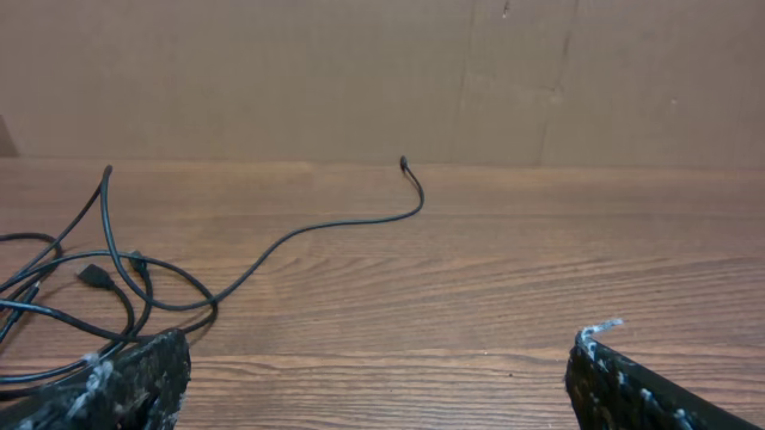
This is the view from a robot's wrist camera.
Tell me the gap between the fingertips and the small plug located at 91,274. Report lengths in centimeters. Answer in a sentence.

From the fingertips, the distance to the small plug located at 91,274 comes to 37.4 centimeters.

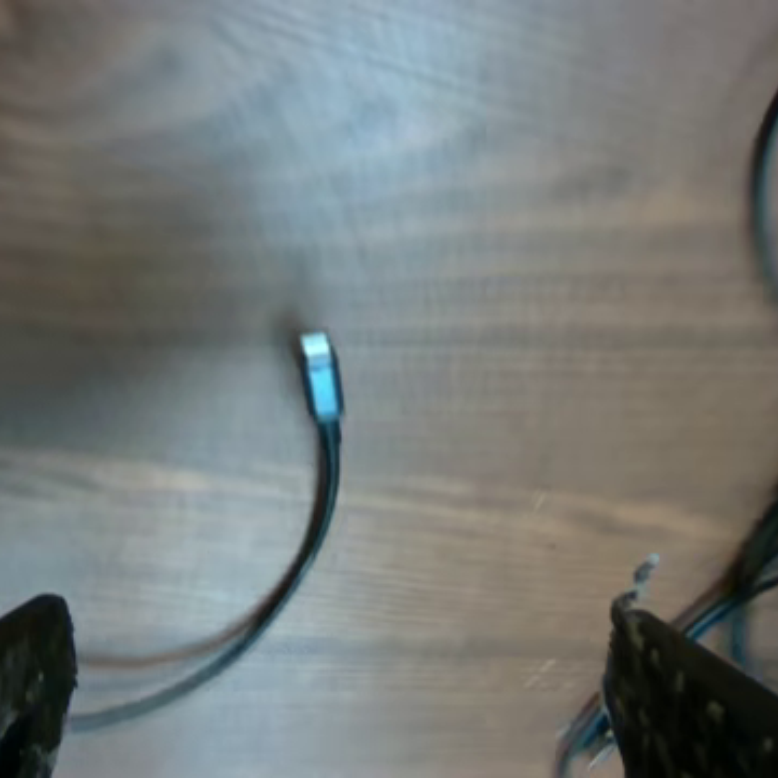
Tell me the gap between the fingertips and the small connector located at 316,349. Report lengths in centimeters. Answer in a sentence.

From the fingertips, the distance to the small connector located at 316,349 comes to 13.6 centimeters.

